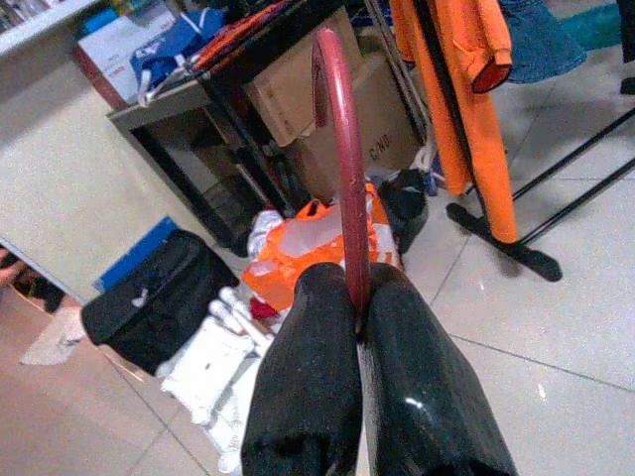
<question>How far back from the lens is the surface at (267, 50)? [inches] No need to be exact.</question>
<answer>39 inches</answer>
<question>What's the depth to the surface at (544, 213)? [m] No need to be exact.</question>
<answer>1.01 metres</answer>
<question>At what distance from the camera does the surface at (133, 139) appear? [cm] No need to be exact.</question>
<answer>132 centimetres</answer>
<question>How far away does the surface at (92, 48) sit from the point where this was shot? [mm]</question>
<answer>1134 millimetres</answer>
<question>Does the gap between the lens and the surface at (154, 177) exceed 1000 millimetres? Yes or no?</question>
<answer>Yes</answer>
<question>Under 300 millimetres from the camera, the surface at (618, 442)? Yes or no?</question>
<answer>No</answer>
